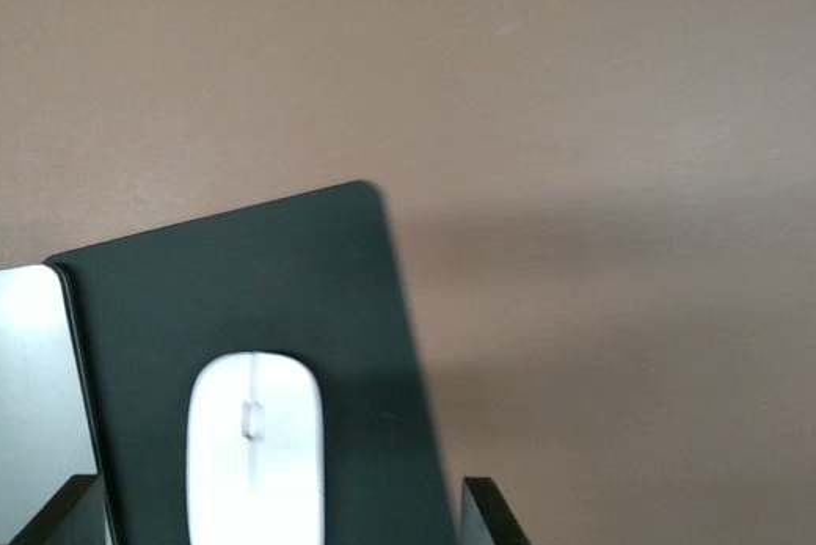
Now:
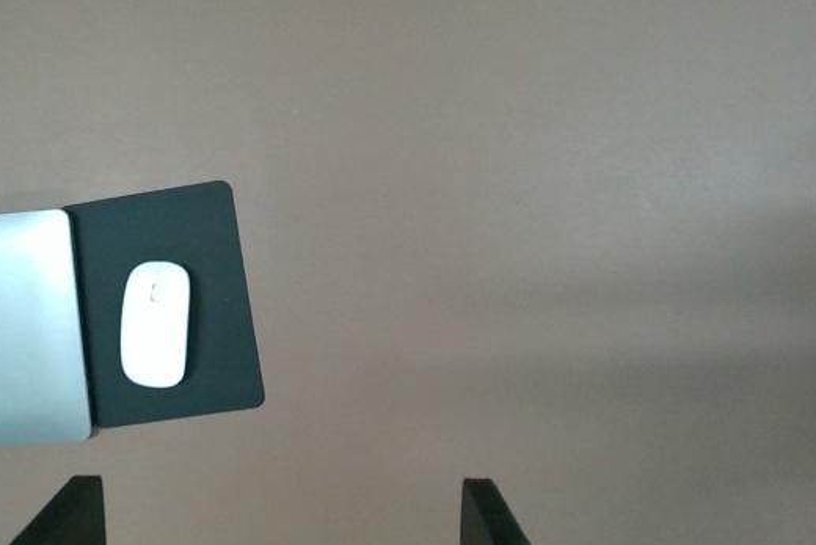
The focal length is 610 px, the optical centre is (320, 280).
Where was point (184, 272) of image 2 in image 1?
[304, 372]
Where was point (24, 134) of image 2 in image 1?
out of view
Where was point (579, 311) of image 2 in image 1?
out of view
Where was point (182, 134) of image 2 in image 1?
[276, 93]
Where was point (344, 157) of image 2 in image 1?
[607, 116]
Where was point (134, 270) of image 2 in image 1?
[204, 374]
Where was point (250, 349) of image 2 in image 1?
[438, 506]
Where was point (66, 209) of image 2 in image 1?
[55, 262]
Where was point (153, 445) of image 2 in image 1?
out of view
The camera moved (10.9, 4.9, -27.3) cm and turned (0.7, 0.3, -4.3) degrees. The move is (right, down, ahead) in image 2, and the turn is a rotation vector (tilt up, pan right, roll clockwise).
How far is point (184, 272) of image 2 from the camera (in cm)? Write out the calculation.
In image 1: (304, 372)
Lens distortion: small
Without the rotation = (304, 372) rotated by (-0.7, -0.3, 4.3) degrees = (294, 378)
Disparity in x = 294 - 184 = 110 px
Pixels from centre = 294 - 320 = -26 px
Depth = (focal length · move right - pixels from centre · move ahead) / disparity = (610 · 10.9 - (-26) · (-27.3)) / 110 = (6649 - 709.8) / 110 = 5939.2 / 110 = 54.0 cm
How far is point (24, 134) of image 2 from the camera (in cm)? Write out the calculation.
In image 1: out of view, so can't triangulate
Depth ≈ 55.2 cm
